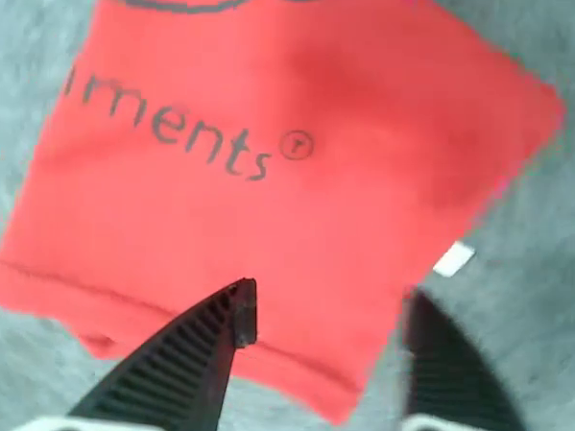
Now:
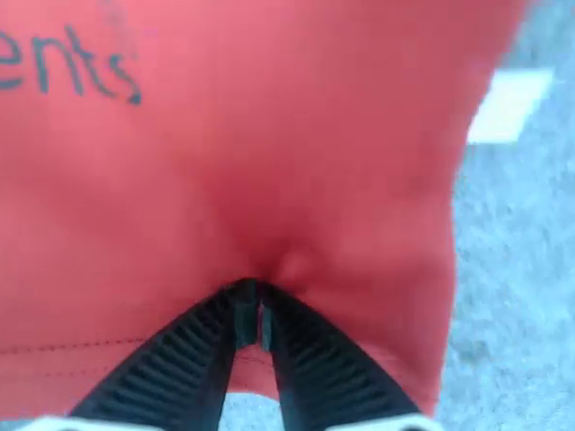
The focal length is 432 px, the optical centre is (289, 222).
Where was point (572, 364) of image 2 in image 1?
out of view
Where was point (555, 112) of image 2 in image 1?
out of view
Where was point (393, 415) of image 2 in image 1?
on the gripper
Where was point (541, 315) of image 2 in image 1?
out of view
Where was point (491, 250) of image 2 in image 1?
out of view
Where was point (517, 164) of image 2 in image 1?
out of view
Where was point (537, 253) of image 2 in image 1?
out of view
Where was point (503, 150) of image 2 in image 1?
out of view
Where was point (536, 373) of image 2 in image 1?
out of view
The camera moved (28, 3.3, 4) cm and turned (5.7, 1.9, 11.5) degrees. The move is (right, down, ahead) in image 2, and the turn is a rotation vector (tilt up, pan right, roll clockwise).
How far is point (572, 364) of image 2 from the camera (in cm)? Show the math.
Same point in image 1: out of view, so can't triangulate
Estimated depth ≈ 20.5 cm
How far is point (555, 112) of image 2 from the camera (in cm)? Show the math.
Same point in image 1: out of view, so can't triangulate
Estimated depth ≈ 16.6 cm
